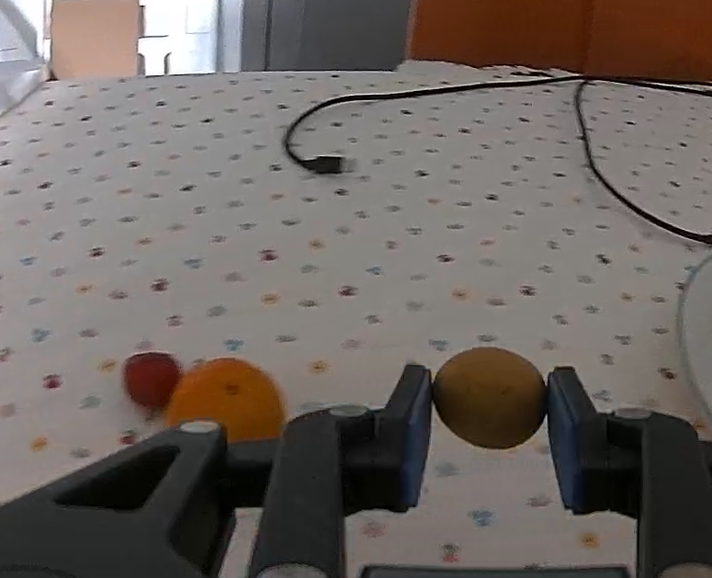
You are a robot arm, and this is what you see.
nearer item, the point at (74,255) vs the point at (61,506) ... point at (61,506)
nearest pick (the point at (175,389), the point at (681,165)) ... point at (175,389)
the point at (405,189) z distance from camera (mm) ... 400
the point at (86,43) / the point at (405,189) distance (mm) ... 1455
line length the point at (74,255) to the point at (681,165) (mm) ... 411
